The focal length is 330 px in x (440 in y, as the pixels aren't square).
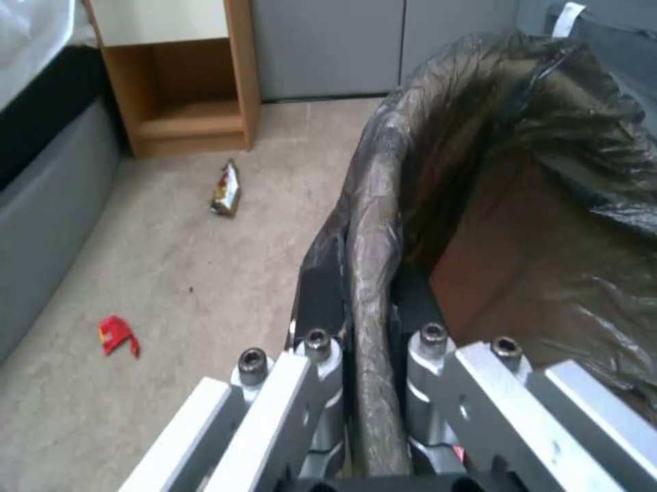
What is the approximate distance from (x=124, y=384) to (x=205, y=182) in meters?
0.549

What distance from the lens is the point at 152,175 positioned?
1.070 meters

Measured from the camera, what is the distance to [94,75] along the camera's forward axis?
0.947 m

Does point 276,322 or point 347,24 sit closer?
point 276,322

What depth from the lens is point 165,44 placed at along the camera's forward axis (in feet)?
4.179

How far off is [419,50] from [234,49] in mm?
755

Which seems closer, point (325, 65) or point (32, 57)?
point (32, 57)

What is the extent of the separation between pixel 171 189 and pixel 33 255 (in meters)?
0.383

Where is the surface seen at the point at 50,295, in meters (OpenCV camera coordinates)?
(-0.617, 0.078, 0.747)

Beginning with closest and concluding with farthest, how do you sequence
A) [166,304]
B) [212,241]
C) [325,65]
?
[166,304], [212,241], [325,65]

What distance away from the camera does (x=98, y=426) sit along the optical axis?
57.2 centimetres

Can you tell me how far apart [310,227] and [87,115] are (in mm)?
644

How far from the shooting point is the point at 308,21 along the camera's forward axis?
4.217 feet

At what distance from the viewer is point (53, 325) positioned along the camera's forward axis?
70.1 centimetres

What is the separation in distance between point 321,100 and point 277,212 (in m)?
0.654

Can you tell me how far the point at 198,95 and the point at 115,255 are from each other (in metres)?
0.694

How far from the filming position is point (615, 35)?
76.0cm

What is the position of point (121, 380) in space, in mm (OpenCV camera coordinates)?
(-383, 185, 625)

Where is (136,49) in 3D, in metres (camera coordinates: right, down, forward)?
(-0.651, -0.516, 1.143)

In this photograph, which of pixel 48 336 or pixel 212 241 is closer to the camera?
pixel 48 336

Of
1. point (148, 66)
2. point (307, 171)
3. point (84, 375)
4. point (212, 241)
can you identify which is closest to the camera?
point (84, 375)

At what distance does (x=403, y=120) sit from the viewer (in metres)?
0.146

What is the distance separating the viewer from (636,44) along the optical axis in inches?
28.13
